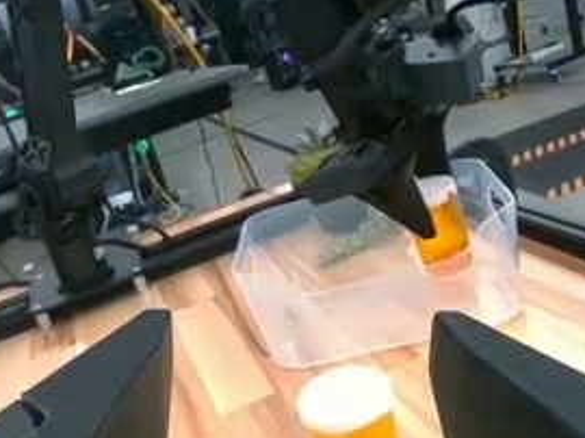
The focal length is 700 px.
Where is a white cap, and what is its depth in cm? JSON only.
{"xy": [347, 395], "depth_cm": 34.5}
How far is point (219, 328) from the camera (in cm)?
60.8
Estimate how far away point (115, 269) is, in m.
0.77
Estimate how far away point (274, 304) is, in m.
0.50
